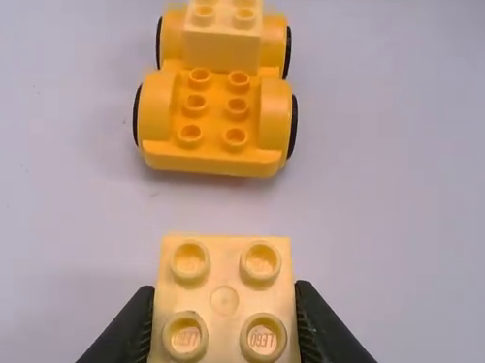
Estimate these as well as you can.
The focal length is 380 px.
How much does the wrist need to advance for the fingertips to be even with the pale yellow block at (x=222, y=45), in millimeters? 89 millimeters
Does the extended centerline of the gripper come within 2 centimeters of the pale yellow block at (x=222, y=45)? No
